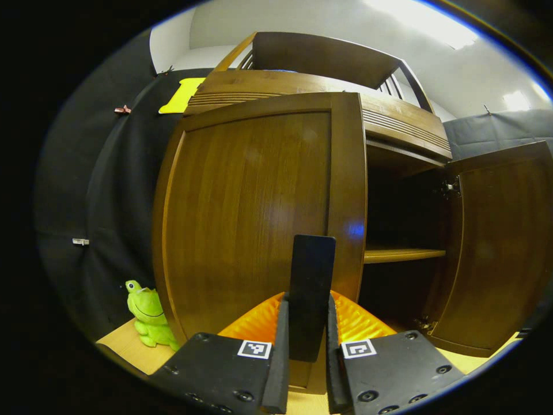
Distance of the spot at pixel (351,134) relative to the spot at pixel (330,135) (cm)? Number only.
2.2
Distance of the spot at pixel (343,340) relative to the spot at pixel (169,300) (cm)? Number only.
27.8
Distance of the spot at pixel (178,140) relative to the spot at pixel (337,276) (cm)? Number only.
30.1
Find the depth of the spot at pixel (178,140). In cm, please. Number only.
24.5
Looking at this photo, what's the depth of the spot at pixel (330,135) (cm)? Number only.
17.3
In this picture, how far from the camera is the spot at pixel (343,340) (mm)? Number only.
65
